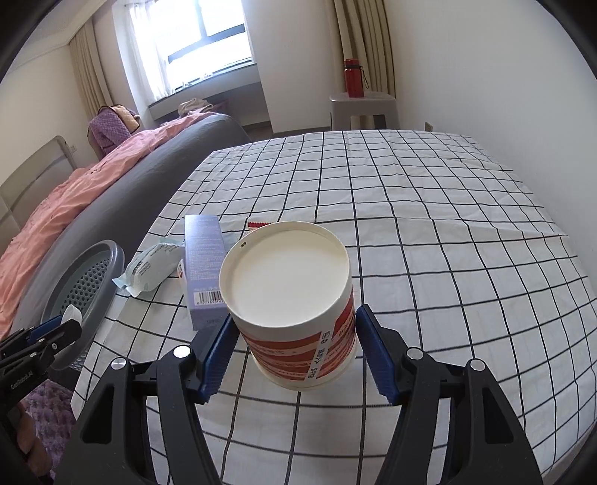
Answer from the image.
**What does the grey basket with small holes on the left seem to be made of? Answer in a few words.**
Plastic

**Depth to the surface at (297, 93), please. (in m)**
About 1.582 meters.

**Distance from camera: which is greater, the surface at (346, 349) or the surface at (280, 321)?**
The surface at (346, 349).

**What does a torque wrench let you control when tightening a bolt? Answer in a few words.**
How tightly it is turned

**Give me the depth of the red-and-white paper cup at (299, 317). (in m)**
About 0.076 meters.

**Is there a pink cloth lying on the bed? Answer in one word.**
Yes

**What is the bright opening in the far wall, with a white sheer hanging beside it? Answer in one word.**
Window

